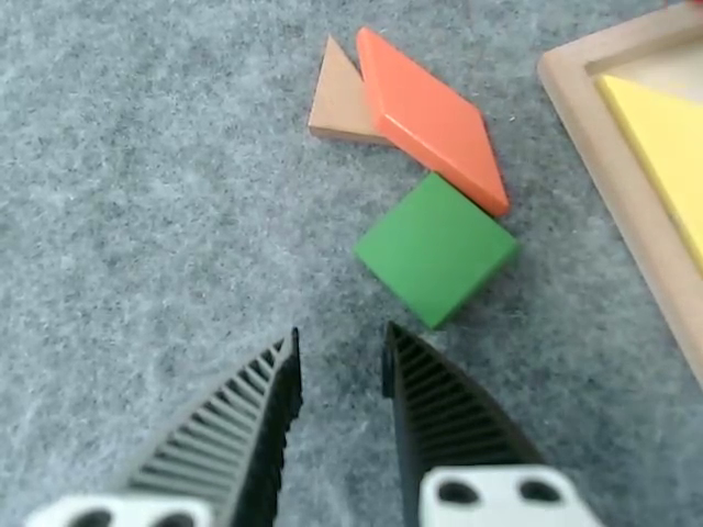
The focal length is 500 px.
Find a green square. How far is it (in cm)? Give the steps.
Position in the image: (437, 249)
Endpoints: (392, 291), (477, 206)
Apparent size = √((477 − 392)² + (291 − 206)²) = 120 px
True size ≈ 3.4 cm
Distance = focal length × true size ÷ apparent size = 500 × 3.4 ÷ 120 = 14.2 cm
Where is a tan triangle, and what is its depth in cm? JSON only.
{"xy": [335, 101], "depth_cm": 15.9}
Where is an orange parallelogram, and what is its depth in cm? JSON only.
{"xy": [431, 120], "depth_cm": 14.9}
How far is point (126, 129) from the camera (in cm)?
17.5
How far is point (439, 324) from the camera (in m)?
0.14
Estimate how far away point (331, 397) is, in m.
0.15
